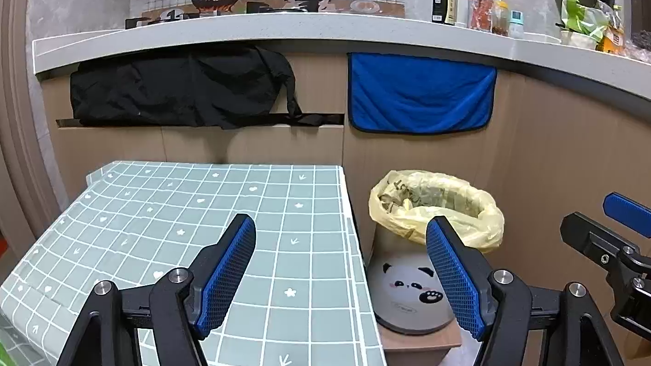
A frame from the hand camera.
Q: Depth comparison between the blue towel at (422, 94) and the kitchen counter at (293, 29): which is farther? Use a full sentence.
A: Comparing how far the blue towel at (422, 94) and the kitchen counter at (293, 29) are from the camera, the farther is the blue towel.
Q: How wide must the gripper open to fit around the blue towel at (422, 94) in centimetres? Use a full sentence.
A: The blue towel at (422, 94) is approximately 17.6 centimeters in width.
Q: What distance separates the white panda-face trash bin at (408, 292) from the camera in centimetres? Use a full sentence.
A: Seen from the camera, the white panda-face trash bin at (408, 292) lies at a depth of 46.5 centimeters.
